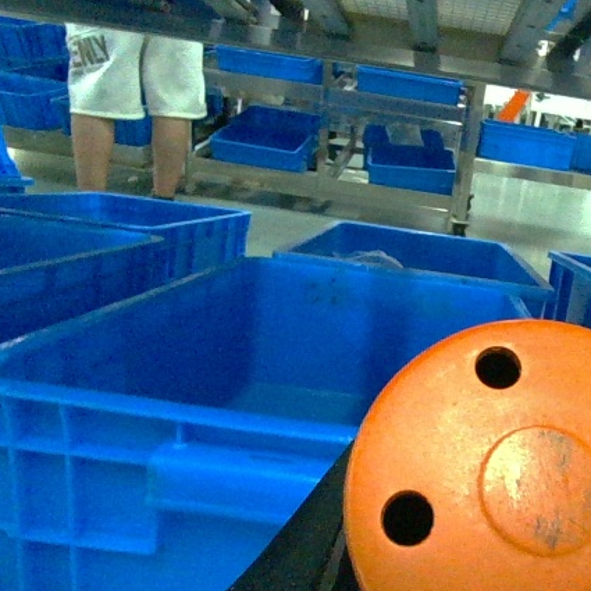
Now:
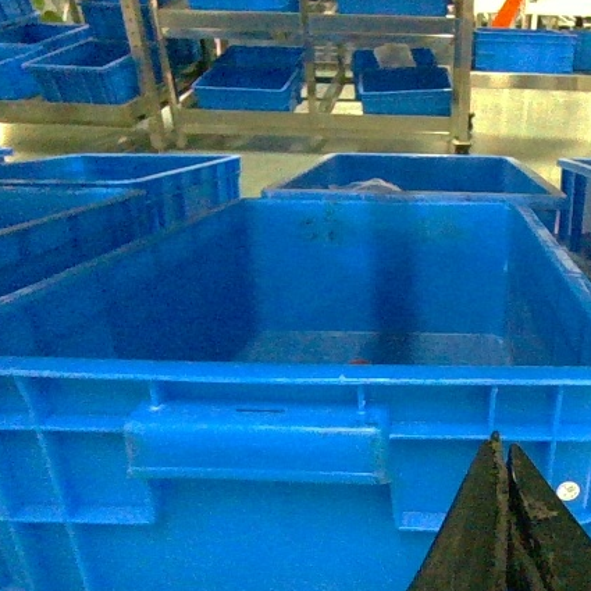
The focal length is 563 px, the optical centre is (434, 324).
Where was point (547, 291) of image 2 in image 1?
hidden
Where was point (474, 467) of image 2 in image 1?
on the gripper
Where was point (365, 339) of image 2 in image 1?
[351, 402]
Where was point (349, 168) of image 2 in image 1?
[353, 237]
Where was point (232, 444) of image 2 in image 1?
[243, 486]
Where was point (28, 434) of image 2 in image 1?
[53, 458]
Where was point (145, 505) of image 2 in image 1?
[148, 536]
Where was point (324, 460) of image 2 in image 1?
hidden
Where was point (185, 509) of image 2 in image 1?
[184, 544]
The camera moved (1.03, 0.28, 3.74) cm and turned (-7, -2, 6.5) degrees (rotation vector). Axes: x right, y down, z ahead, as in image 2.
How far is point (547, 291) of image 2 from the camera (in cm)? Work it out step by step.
In image 1: hidden, so can't triangulate
Depth ~ 39.8 cm
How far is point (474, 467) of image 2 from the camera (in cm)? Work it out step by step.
In image 1: it moves with the camera, so can't triangulate
Depth ~ 9.6 cm
